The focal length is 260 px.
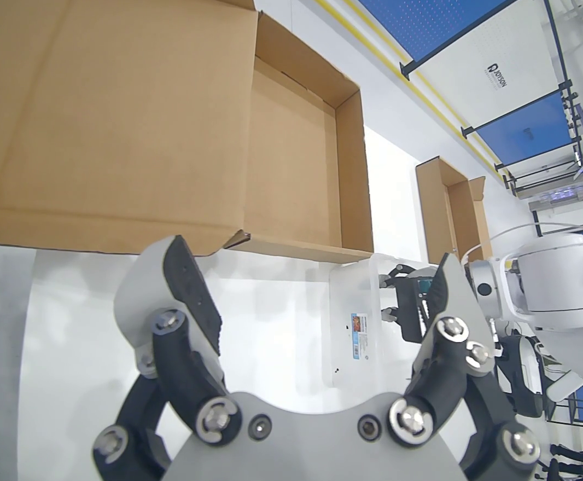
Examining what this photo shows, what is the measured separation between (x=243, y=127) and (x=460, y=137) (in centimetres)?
415.9

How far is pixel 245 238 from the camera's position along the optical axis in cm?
27.4

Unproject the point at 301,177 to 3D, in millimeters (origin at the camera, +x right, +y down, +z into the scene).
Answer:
(16, -103, 427)

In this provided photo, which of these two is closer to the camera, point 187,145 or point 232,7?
point 187,145

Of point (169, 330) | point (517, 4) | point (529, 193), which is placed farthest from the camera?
point (529, 193)

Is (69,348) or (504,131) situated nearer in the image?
(69,348)

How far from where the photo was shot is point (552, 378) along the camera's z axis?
218.9 cm

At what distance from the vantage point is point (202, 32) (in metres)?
0.315

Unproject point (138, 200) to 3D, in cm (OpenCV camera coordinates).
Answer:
(-14.4, -3.8, 25.2)

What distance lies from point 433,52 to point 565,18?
203.6 cm

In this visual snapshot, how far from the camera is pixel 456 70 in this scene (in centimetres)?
285.8

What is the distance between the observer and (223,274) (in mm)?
320

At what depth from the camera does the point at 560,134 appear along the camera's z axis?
11.467ft

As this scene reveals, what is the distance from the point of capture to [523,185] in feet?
15.696

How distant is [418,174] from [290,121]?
1.406 feet

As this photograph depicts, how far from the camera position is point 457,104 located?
10.841ft

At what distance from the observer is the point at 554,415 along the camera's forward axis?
3066 millimetres

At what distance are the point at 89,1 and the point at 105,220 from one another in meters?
0.269

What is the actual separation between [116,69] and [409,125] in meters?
2.651

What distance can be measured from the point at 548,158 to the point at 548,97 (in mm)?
1588

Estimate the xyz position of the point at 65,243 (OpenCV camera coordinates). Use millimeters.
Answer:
(-164, 2, 194)

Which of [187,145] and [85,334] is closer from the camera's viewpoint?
[85,334]

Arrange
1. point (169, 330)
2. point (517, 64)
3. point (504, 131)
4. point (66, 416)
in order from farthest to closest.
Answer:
point (504, 131) → point (517, 64) → point (66, 416) → point (169, 330)
